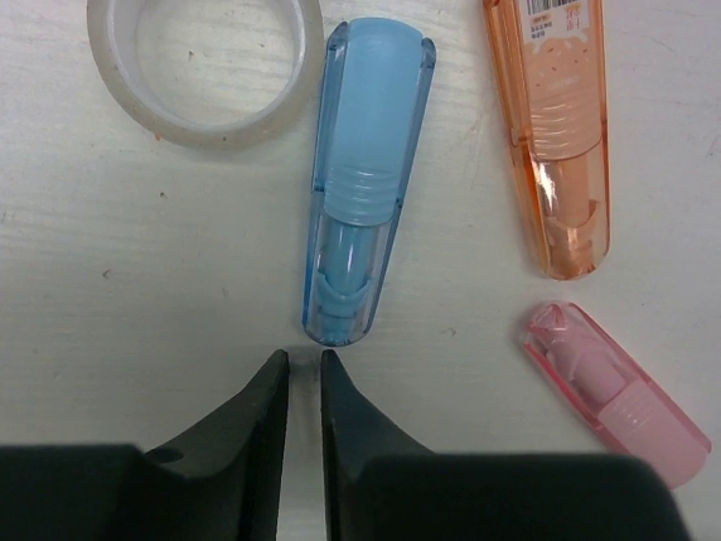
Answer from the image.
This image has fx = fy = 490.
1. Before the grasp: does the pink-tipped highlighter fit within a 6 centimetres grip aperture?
yes
